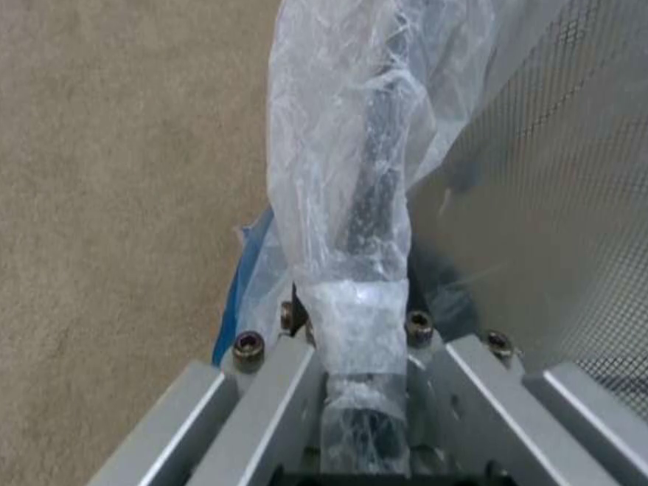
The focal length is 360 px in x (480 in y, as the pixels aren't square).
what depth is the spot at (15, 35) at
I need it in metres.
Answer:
0.453 m
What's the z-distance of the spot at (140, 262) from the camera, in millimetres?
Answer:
372 mm
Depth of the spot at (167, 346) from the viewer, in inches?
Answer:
13.7 in
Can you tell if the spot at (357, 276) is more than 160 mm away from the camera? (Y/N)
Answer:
N
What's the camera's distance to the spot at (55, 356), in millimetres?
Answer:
335 mm
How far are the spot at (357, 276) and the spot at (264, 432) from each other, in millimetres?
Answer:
40 mm
